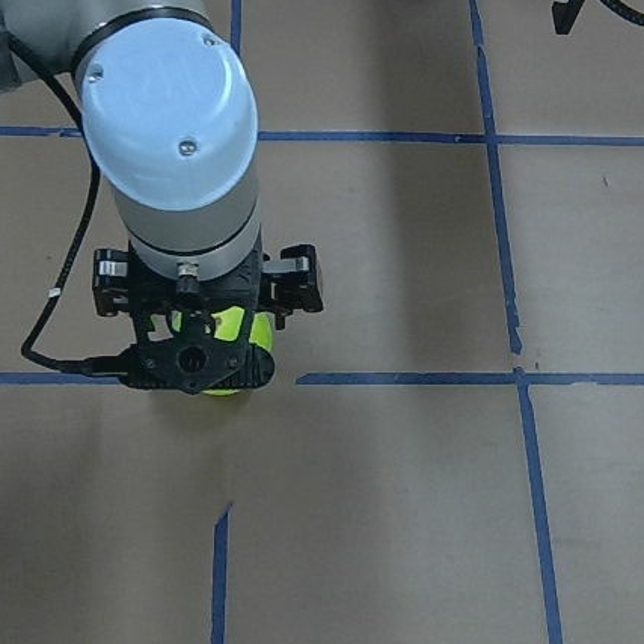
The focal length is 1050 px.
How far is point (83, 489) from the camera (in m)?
0.80
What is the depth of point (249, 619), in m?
0.76
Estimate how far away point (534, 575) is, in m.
0.79
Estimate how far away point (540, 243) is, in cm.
93.1
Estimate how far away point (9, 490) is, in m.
0.80
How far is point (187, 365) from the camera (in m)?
0.58
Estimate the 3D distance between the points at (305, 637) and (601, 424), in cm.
28.8
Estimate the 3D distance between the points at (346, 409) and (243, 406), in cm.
8.2
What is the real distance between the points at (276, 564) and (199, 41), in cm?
45.7
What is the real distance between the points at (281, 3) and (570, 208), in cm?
35.0
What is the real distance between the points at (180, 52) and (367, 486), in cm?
45.4
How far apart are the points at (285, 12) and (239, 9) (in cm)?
4.7
